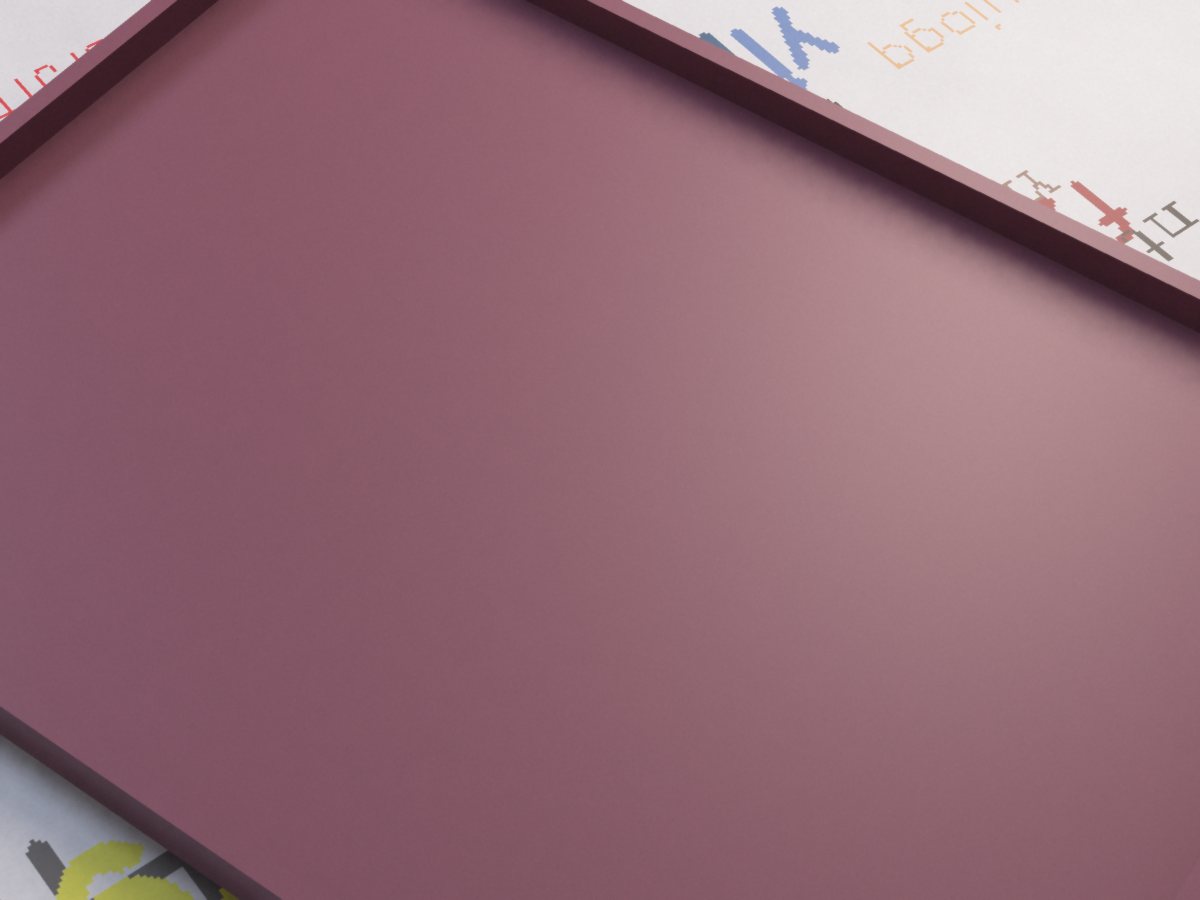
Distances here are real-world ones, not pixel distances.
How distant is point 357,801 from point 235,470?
6.3cm

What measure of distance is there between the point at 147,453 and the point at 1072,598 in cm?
14.6

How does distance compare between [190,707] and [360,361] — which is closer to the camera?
[190,707]

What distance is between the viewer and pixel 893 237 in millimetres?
394

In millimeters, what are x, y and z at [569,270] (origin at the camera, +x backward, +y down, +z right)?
(-387, -31, -5)

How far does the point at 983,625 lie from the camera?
345 mm

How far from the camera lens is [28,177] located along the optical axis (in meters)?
0.40

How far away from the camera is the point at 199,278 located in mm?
384

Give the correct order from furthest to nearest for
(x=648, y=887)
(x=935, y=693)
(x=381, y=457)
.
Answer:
(x=381, y=457)
(x=935, y=693)
(x=648, y=887)

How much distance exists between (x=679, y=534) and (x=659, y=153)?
83 millimetres

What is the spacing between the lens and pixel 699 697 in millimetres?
336

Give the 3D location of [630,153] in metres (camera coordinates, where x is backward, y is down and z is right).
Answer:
(-0.405, -0.053, 0.005)

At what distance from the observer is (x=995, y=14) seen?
43.4 centimetres

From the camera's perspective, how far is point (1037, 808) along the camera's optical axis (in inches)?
12.85

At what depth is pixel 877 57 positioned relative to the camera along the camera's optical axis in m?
0.43

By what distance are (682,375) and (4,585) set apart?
113mm

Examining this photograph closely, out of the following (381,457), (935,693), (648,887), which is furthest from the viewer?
(381,457)

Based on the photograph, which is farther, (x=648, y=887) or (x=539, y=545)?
(x=539, y=545)

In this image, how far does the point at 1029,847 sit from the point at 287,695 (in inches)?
4.30

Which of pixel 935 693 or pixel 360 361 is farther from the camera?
pixel 360 361

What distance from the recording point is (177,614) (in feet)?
1.12

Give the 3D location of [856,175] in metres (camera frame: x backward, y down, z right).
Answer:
(-0.403, -0.049, 0.045)
